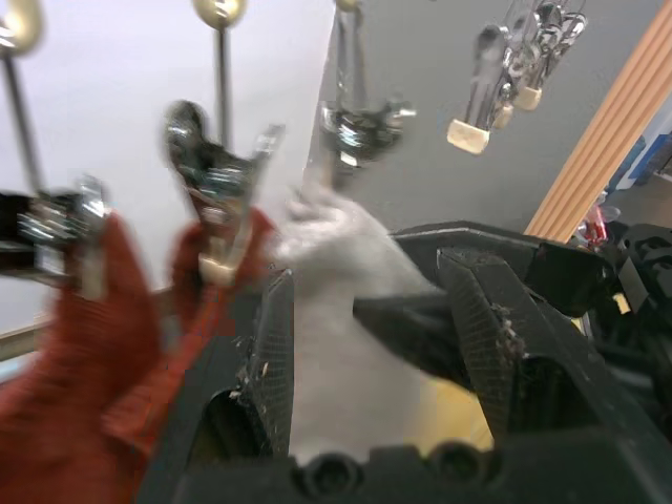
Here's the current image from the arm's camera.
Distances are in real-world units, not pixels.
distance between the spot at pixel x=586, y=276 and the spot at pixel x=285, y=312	10.4 cm
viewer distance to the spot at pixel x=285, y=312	9.5 cm
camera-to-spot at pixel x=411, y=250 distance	14.4 cm
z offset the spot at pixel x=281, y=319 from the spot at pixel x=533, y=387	2.2 cm
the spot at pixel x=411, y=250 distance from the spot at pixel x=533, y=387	7.9 cm
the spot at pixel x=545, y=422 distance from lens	6.9 cm
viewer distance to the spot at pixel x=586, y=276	13.9 cm
